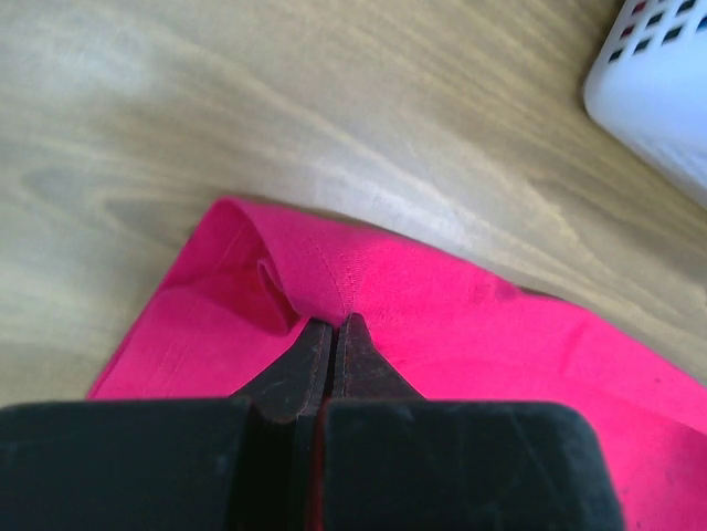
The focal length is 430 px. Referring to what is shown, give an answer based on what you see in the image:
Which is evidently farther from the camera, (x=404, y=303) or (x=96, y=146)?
(x=404, y=303)

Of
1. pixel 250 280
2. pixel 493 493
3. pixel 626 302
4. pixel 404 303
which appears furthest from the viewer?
pixel 626 302

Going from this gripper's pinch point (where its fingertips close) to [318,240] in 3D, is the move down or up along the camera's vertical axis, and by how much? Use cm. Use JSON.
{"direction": "up", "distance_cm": 2.8}

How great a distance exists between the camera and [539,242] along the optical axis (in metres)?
0.224

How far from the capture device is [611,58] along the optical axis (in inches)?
7.18

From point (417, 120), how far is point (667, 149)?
0.106 metres

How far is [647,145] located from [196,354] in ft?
0.696

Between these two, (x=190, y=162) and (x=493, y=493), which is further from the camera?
(x=190, y=162)

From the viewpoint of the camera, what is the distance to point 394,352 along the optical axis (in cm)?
20.6

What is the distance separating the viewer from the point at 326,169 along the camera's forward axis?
6.74 inches

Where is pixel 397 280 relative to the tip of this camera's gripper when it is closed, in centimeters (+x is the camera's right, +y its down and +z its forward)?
(2.4, -1.2, 4.1)

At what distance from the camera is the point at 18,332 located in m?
0.148

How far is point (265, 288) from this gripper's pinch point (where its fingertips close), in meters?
0.036

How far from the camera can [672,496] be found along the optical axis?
1.149 ft

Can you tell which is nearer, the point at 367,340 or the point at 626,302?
the point at 367,340

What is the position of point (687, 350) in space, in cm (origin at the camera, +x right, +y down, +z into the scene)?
(23.9, 5.6, 30.8)

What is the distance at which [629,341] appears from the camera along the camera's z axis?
10.68 inches

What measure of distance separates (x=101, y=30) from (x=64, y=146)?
0.124ft

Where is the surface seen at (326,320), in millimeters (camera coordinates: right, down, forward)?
(-9, 15, 130)

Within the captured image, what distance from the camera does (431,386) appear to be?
224 mm

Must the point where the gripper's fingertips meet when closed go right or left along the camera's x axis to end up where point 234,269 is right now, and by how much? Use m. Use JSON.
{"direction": "left", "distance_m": 0.041}

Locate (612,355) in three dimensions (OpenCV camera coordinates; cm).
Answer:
(16.1, 5.3, 26.9)

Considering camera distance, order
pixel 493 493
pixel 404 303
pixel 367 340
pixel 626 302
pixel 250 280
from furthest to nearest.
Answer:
pixel 626 302 > pixel 404 303 > pixel 250 280 > pixel 367 340 > pixel 493 493

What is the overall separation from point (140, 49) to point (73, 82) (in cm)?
2.3

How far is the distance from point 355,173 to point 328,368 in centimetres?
10.1

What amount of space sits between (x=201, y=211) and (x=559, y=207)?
174 millimetres

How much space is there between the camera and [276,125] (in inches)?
6.28
